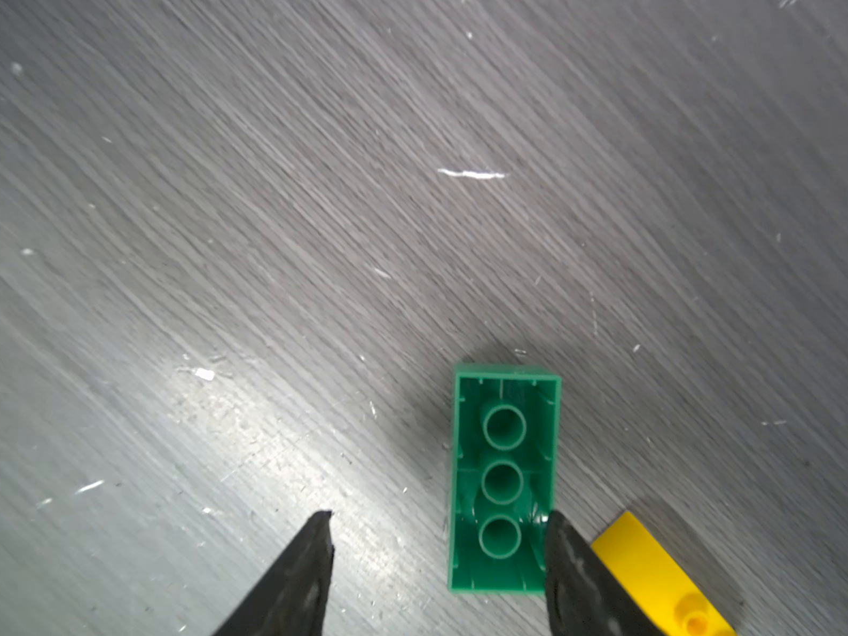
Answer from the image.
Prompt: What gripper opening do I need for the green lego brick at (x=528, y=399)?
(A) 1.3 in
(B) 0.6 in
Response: A

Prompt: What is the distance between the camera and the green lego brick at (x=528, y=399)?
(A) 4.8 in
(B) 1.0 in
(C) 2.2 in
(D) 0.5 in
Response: A

